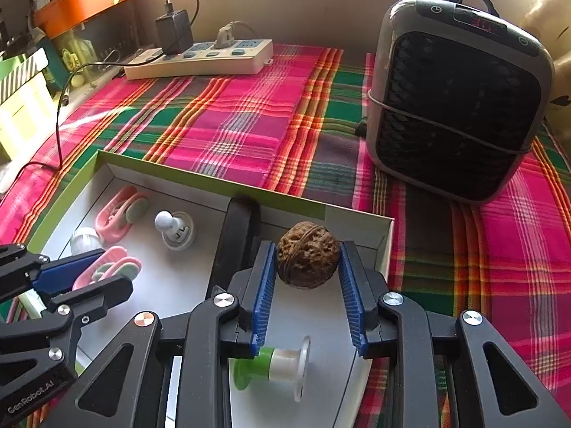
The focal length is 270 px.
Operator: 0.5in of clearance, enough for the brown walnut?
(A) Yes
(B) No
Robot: B
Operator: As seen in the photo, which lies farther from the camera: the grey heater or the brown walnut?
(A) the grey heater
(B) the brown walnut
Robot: A
